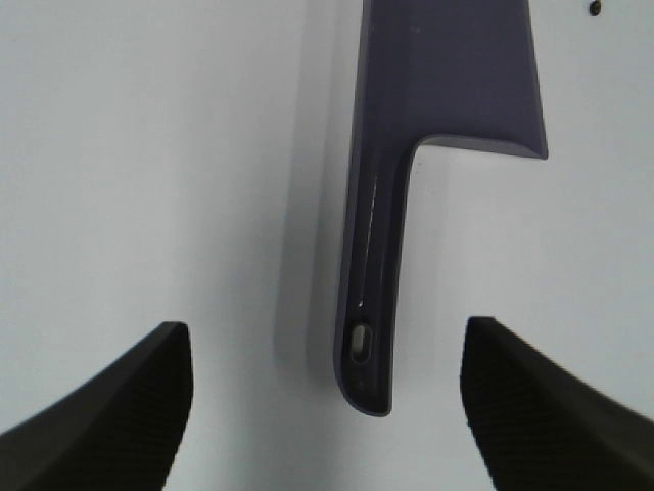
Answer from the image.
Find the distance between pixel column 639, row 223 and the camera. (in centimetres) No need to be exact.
31 centimetres.
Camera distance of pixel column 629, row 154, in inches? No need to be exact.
The camera is 12 inches from pixel column 629, row 154.
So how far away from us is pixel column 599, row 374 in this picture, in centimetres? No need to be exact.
Approximately 30 centimetres.
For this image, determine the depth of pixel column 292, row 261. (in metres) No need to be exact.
Somewhere near 0.27 metres.
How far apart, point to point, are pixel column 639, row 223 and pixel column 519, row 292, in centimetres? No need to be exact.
Just about 9 centimetres.
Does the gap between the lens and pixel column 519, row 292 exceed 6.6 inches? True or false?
True.
